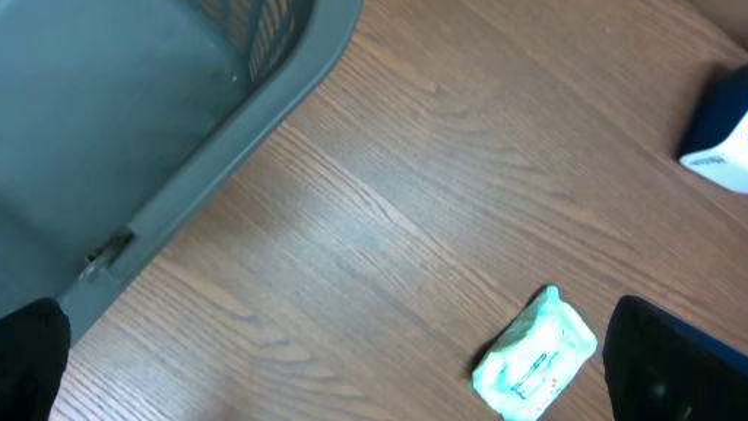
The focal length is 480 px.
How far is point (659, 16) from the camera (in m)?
0.511
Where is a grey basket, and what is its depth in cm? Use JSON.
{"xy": [100, 32], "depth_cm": 43.9}
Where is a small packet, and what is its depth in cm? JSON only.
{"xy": [533, 360], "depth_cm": 44.8}
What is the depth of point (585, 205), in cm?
48.9
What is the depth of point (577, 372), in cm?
47.8
